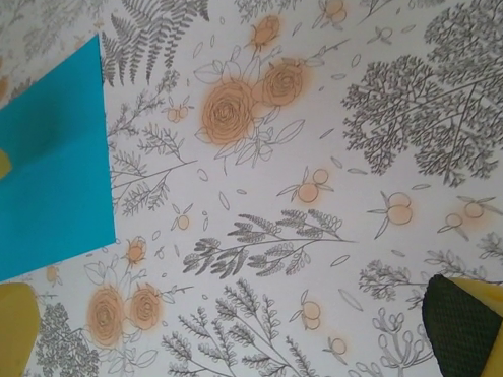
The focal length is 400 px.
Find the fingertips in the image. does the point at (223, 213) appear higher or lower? Higher.
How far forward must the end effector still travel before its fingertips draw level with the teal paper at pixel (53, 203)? 229 millimetres.
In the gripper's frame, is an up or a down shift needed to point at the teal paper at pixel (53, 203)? Down.
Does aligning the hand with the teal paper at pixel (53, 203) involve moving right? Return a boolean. False
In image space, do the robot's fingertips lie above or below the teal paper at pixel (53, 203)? Below.
